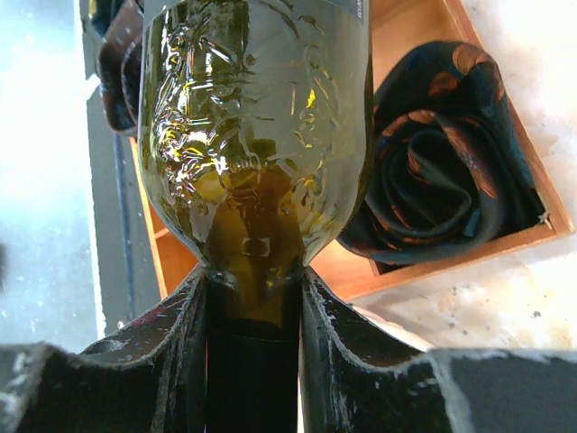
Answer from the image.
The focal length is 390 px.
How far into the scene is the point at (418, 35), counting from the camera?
0.250 m
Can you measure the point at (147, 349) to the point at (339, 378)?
0.036 m
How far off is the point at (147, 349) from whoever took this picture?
0.071 m
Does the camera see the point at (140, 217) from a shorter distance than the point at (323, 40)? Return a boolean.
False
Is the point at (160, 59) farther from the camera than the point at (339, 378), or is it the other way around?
The point at (160, 59)
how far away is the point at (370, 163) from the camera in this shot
0.115 m
